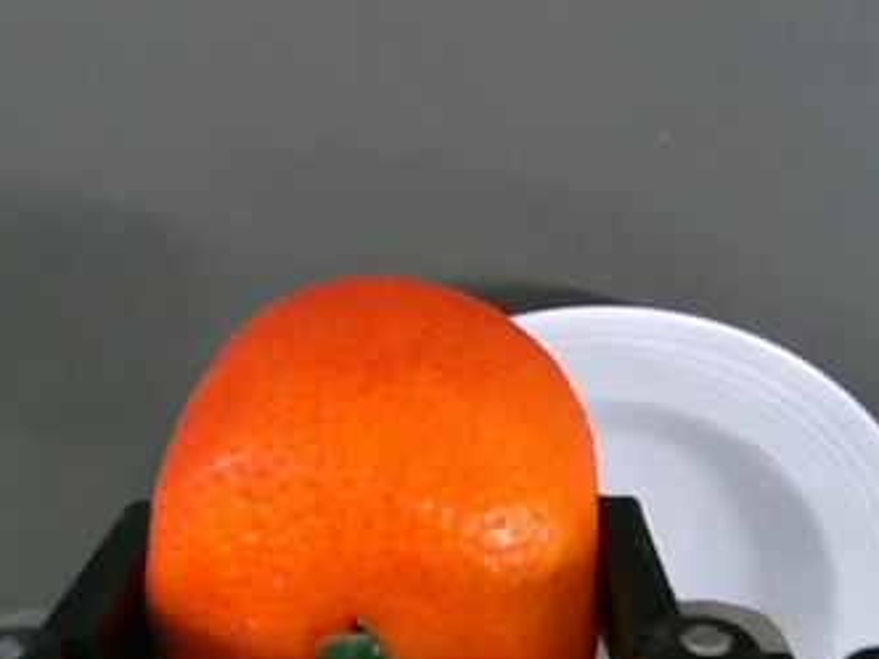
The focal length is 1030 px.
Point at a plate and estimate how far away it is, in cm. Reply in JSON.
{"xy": [779, 501], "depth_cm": 30.8}
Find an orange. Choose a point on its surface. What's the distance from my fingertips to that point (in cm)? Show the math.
Where the fingertips would meet: pixel (385, 589), depth ≈ 16.4 cm
Orange: pixel (374, 522), depth ≈ 13.1 cm
Forward = object depth - fingertip depth = 13.1 - 16.4 = -3.3 cm
Right of the fingertips ≈ 0.1 cm
Down from the fingertips ≈ -2.1 cm
Straight-line distance = sqrt(forward^2 + right^2 + down^2) = sqrt((-3.3)^2 + 0.1^2 + (-2.1)^2) = 3.9 cm
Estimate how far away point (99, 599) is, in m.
0.128
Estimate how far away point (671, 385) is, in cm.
28.8
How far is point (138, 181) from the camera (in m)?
0.291
